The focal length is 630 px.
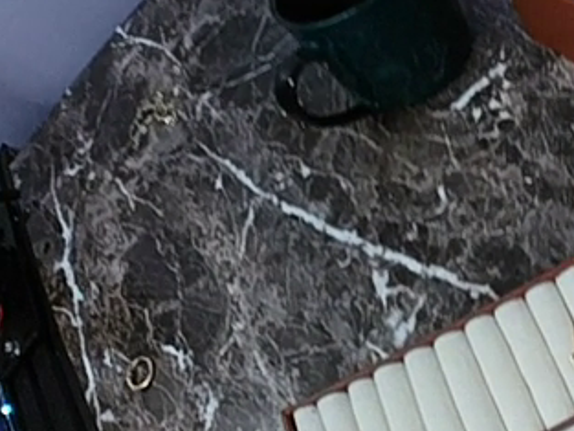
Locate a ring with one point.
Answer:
(140,371)

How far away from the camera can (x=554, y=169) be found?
0.280 m

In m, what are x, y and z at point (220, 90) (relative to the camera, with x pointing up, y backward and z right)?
(0.093, -0.467, -0.051)

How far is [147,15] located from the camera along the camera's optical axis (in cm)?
60.5

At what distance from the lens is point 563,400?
215mm

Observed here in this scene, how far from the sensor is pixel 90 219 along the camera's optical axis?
49.9 centimetres

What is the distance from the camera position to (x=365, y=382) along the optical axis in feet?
0.883

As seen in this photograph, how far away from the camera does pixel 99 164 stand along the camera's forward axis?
0.528m

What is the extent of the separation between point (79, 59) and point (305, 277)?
47.0cm

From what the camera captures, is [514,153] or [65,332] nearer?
[514,153]

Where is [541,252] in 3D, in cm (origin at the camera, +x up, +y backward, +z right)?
(-1.7, -26.8, 11.5)

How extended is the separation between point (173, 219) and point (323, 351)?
16.7 cm

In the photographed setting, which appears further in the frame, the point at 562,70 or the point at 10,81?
the point at 10,81

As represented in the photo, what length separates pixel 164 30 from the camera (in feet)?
1.866

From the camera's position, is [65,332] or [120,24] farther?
[120,24]

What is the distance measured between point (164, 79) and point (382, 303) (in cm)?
31.0

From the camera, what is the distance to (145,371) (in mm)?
385

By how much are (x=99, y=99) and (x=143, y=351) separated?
0.284 m
